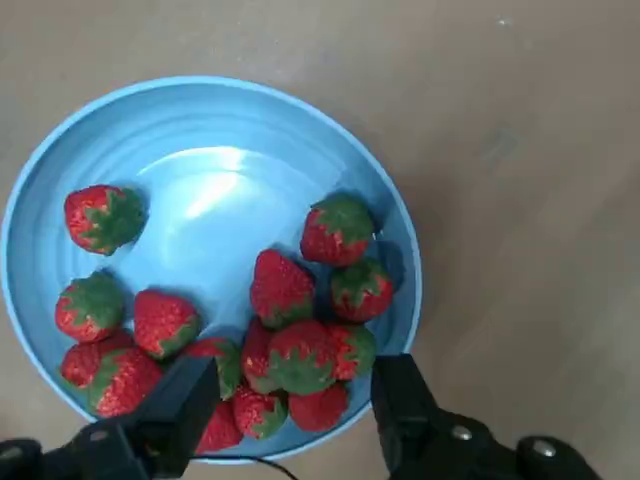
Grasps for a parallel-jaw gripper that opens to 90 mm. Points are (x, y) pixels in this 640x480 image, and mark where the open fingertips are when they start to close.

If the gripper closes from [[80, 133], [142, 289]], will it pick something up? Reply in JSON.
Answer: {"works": false, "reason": "blocked"}

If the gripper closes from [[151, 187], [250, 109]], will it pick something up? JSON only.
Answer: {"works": false, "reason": "misses"}

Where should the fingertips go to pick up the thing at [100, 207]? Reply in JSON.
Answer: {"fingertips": [[65, 231], [166, 192]]}

